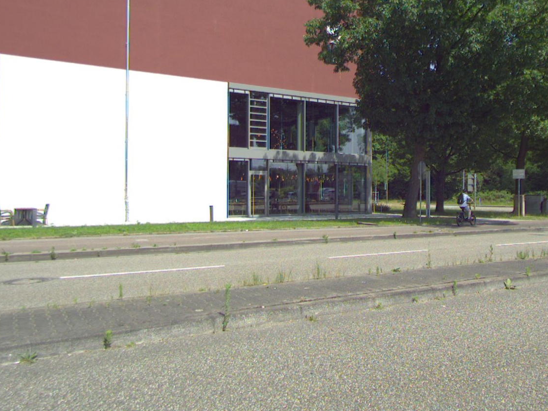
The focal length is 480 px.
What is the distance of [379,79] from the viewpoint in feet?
71.3

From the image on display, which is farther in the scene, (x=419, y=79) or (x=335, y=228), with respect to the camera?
(x=419, y=79)

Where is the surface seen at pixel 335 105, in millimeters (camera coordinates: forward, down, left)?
(29852, -6020, -3870)

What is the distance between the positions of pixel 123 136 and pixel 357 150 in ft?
47.5

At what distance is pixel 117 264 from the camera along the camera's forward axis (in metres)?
9.99

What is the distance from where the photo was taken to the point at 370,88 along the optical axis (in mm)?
22785

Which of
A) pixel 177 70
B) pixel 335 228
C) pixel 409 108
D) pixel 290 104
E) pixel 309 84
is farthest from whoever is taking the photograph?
pixel 290 104

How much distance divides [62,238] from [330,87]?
19.9 metres

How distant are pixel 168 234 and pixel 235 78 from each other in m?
13.8

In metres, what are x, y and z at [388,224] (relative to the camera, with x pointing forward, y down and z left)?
(19.95, 0.74, -4.80)

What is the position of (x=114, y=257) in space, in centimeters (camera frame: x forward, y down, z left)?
(1168, 116, 376)

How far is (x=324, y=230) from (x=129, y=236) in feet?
20.8

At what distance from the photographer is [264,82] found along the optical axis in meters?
27.5

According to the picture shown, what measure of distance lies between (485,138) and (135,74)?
106 ft

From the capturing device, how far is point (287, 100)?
32.9m

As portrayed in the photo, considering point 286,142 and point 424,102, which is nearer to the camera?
point 424,102

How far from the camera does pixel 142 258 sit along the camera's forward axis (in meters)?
11.1

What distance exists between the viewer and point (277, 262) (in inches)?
399

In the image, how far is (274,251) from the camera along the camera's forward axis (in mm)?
12119

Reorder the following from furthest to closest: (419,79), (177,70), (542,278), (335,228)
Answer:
(177,70) → (419,79) → (335,228) → (542,278)

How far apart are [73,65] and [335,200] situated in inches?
644

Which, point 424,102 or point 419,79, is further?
point 424,102

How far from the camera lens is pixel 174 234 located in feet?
50.4
